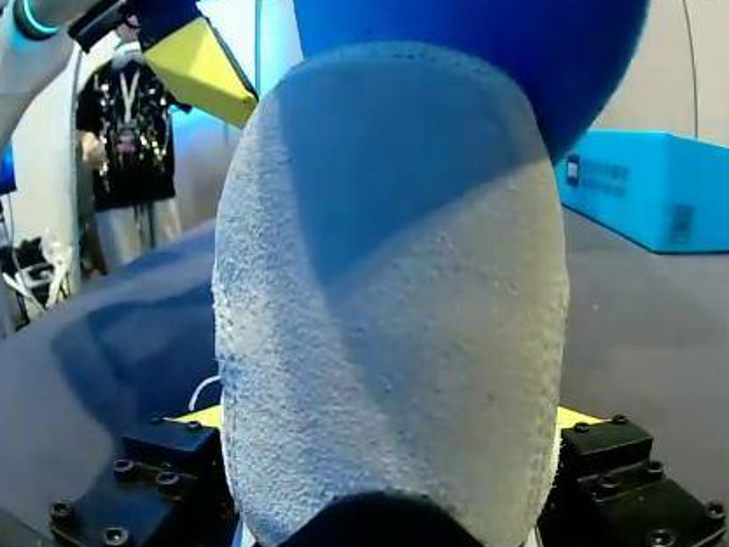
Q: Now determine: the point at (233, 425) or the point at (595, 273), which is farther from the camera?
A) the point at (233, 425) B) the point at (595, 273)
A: B
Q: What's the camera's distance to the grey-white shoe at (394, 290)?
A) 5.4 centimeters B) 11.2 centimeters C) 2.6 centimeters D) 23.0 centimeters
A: A
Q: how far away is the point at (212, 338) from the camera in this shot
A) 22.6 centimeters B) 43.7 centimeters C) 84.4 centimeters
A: A
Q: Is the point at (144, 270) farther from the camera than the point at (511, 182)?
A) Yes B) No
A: A
